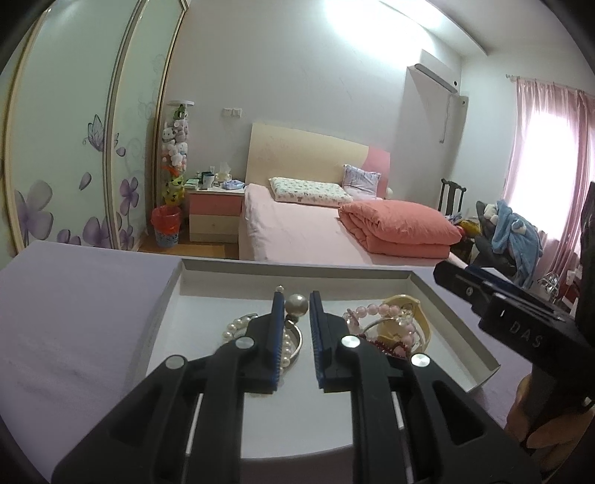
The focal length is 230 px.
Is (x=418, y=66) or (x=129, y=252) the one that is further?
(x=418, y=66)

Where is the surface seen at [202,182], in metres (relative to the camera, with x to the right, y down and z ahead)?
(-0.792, -0.504, 1.765)

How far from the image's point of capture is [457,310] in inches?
11.70

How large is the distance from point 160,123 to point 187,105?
0.923 ft

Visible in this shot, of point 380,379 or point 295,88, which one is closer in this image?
point 380,379

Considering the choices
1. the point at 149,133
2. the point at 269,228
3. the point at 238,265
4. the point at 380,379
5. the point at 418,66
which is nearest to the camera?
the point at 380,379

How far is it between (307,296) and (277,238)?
90.4cm

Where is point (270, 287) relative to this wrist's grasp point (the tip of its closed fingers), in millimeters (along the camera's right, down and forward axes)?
(-31, 19, 139)

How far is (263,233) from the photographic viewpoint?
1183 millimetres

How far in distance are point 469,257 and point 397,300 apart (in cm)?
251.9

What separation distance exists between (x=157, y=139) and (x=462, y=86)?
149.73 inches

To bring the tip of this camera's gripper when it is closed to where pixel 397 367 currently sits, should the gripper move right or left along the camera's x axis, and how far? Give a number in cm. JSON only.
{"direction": "right", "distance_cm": 3.7}

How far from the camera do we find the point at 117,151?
1.001 m

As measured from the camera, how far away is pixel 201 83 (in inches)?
60.86

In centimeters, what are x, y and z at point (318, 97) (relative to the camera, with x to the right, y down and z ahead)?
(20.9, -138.7, 185.7)

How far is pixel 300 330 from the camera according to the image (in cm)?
22.7

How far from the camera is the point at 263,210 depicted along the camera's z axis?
4.852ft

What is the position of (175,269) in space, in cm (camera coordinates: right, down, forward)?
(-13.2, 2.9, 22.3)

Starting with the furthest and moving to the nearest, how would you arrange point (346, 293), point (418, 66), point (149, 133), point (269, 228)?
point (418, 66)
point (149, 133)
point (269, 228)
point (346, 293)

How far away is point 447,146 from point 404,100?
94.2cm

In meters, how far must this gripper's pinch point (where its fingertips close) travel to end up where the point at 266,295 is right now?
0.141

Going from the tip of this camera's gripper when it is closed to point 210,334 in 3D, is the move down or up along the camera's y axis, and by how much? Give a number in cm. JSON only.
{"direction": "down", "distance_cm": 5.3}

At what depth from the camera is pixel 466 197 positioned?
88.90 inches

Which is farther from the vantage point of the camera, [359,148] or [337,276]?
[359,148]

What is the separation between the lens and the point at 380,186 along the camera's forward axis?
2303 mm

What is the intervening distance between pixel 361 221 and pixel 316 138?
1093 mm

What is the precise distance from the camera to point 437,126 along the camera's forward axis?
88.41 inches
